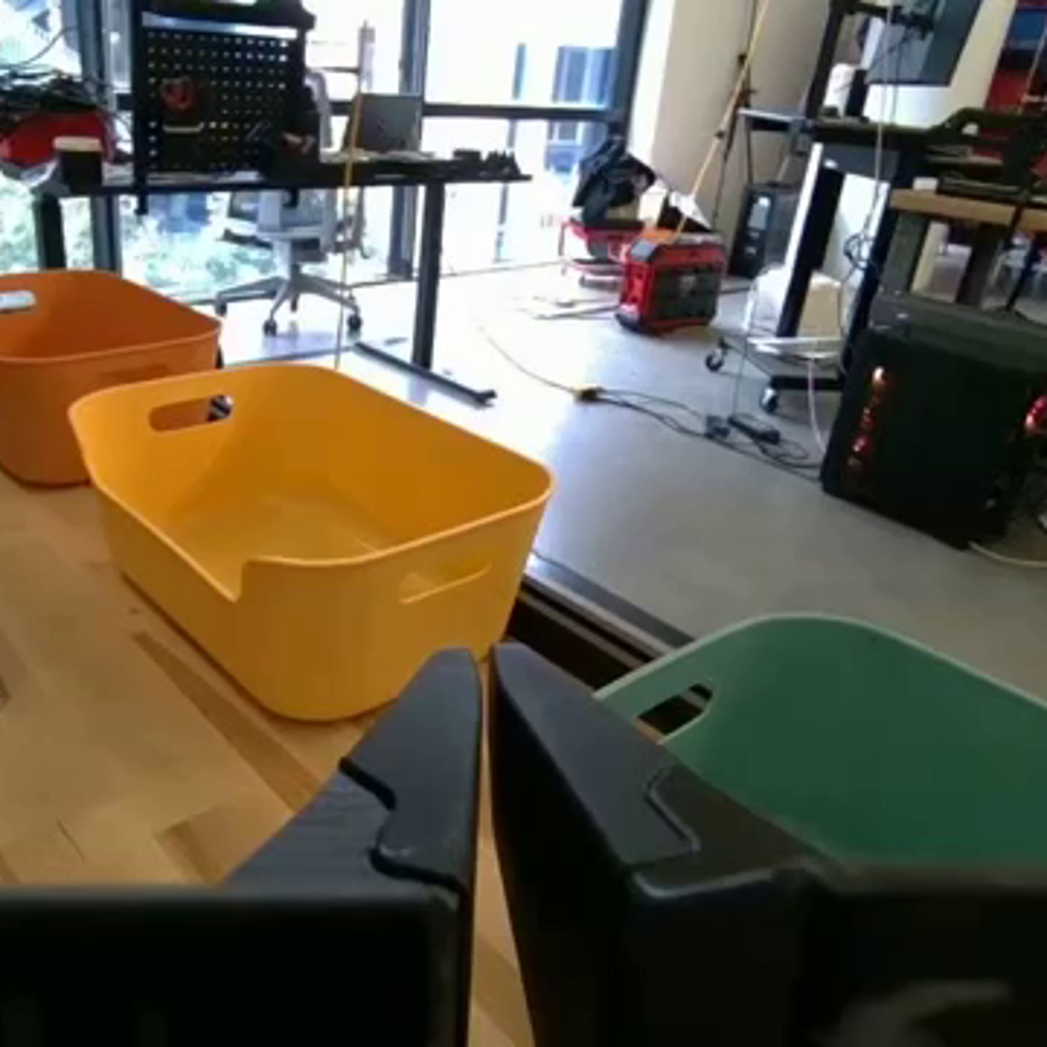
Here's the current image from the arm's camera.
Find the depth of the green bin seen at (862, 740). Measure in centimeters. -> About 30 centimeters
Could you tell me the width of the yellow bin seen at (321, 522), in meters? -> About 0.21 meters
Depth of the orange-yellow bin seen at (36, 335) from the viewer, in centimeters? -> About 68 centimeters
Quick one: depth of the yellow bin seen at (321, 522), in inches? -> About 20 inches
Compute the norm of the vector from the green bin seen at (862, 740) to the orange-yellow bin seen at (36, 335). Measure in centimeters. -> About 59 centimeters
